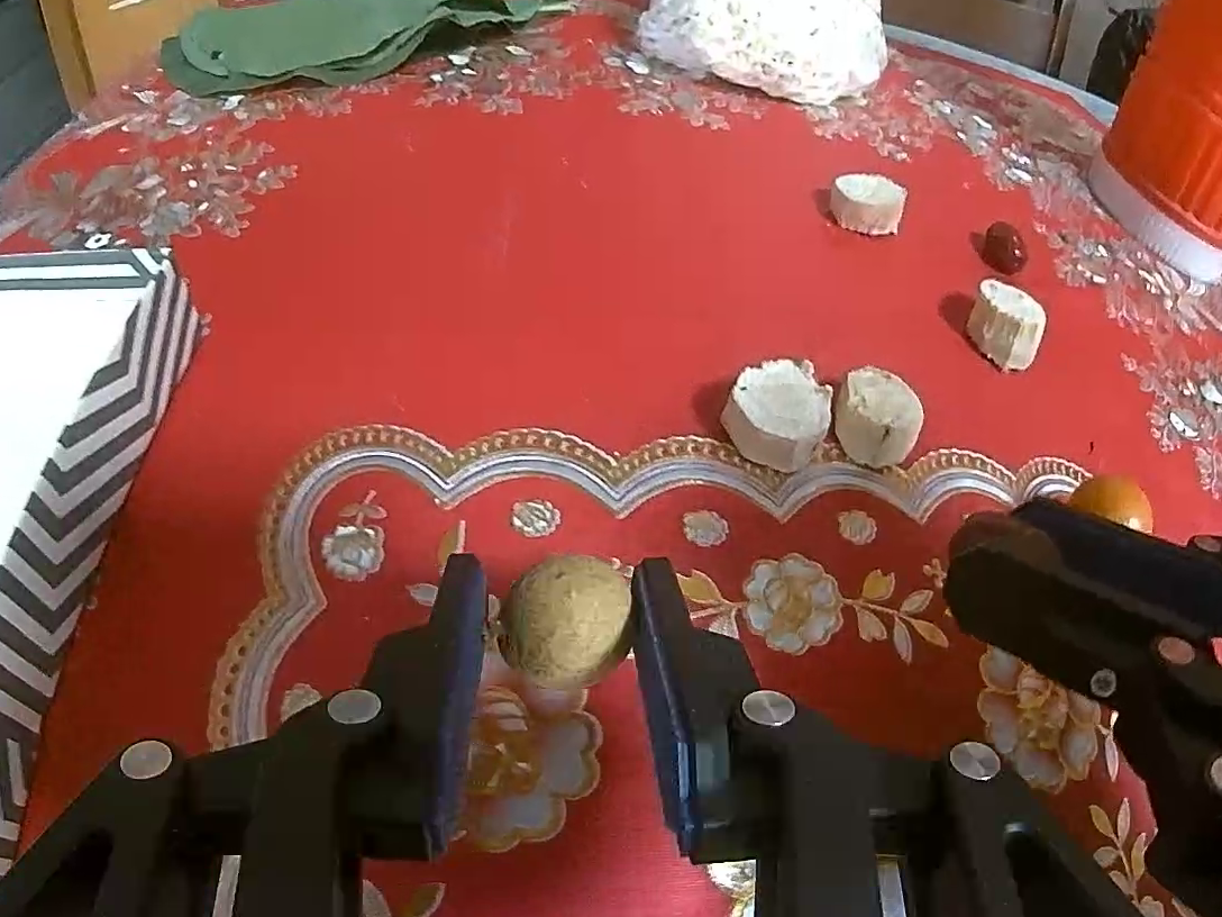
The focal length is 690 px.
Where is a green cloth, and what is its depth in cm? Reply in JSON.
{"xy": [336, 39], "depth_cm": 35.5}
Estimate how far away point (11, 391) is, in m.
0.193
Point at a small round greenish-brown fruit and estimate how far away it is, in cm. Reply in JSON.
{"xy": [566, 613], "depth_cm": 10.4}
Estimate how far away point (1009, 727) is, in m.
0.140
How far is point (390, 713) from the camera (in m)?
0.078
